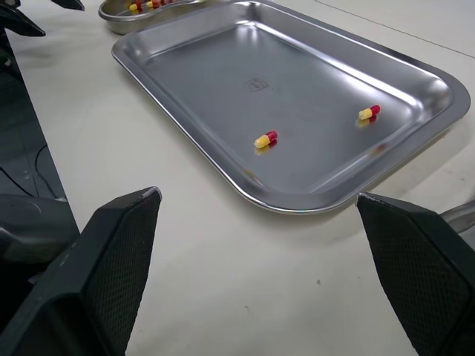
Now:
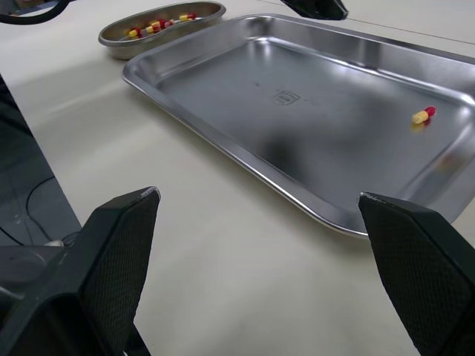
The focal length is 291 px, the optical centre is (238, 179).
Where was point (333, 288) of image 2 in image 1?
[246, 245]
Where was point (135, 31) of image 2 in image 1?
[135, 5]
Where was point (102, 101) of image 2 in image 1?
[96, 74]
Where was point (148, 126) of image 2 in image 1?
[131, 101]
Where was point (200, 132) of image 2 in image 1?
[170, 111]
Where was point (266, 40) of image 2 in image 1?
[254, 25]
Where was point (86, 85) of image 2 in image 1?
[84, 57]
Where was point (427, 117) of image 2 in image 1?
[372, 114]
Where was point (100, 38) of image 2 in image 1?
[100, 12]
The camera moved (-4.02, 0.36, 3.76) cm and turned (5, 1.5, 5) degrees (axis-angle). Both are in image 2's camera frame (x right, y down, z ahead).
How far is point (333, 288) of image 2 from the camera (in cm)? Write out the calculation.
Match in image 1: (246, 245)
Lens distortion: small
Corrected for the turn = (246, 245) rotated by (-5, -1.5, -5) degrees = (245, 272)
Parallax in x = 245 - 333 = -88 px
Pixels from centre = 245 - 238 = 7 px
Depth = (focal length * move right - pixels from centre * move ahead) / parallax = (291 * (-4.02) - 7 * 3.76) / (-88) = (-1169.82 - 26.32) / (-88) = -1196.14 / (-88) = 13.6 cm
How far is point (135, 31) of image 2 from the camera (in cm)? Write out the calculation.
Match in image 1: (135, 5)
Lens distortion: small
Corrected for the turn = (135, 5) rotated by (-5, -1.5, -5) degrees = (118, 46)
Parallax in x = 118 - 135 = -17 px
Pixels from centre = 118 - 238 = -120 px
Depth = (focal length * move right - pixels from centre * move ahead) / parallax = (291 * (-4.02) - (-120) * 3.76) / (-17) = (-1169.82 - (-451.2)) / (-17) = -718.62 / (-17) = 42.3 cm
